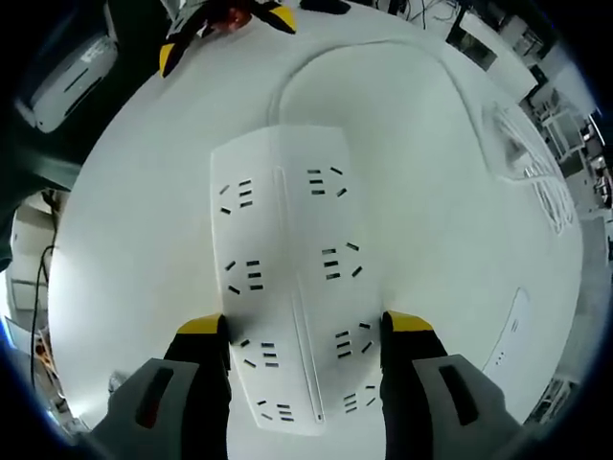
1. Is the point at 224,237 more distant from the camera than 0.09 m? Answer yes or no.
yes
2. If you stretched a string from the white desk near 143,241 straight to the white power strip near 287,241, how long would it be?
around 0.132 m
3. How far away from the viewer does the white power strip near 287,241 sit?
around 0.109 m
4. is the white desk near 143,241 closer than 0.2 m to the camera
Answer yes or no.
yes
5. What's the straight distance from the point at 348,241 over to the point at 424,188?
around 0.084 m
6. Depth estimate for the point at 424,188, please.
around 0.140 m
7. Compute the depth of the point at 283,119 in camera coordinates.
around 0.152 m
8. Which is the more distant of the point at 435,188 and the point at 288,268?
the point at 435,188
